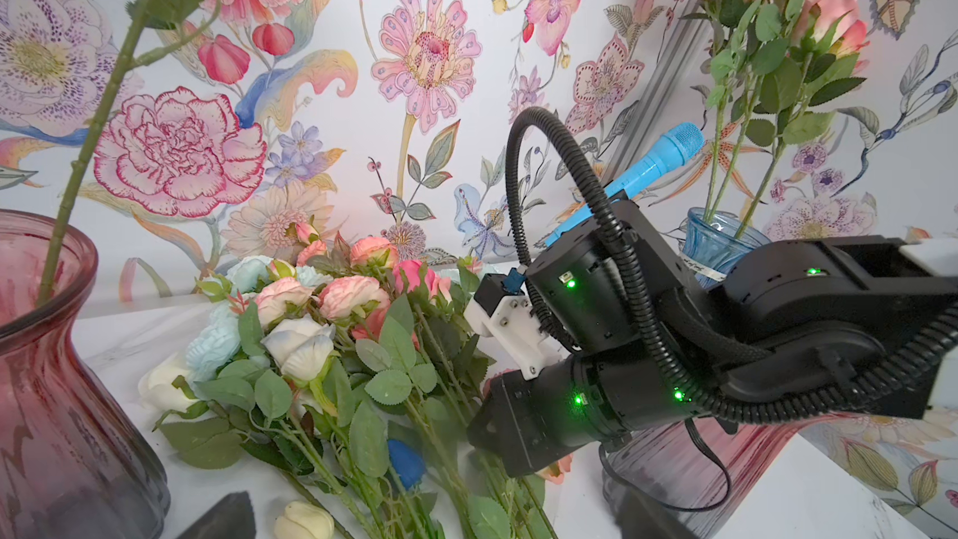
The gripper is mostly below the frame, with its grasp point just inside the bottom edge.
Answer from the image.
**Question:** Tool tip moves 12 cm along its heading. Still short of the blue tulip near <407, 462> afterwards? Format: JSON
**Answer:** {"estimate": true}

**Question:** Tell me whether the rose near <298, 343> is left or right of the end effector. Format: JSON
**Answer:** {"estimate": "left"}

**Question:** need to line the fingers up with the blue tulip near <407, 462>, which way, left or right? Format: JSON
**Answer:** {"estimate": "left"}

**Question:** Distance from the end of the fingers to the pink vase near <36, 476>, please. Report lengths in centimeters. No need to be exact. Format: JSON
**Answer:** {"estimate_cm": 22}

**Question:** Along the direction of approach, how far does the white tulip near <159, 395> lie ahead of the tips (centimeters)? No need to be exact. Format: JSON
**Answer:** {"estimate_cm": 19}

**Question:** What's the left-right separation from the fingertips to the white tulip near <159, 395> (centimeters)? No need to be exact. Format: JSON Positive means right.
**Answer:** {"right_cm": -24}

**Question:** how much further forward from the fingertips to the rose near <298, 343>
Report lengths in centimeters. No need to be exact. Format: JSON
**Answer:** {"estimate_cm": 22}

